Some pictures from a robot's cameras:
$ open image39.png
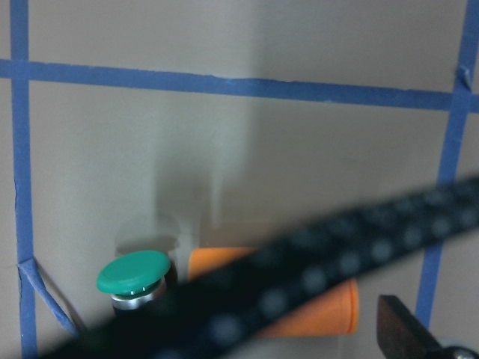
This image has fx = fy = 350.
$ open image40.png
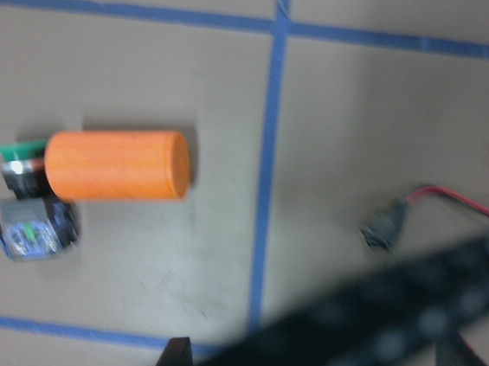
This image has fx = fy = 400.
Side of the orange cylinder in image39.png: right.
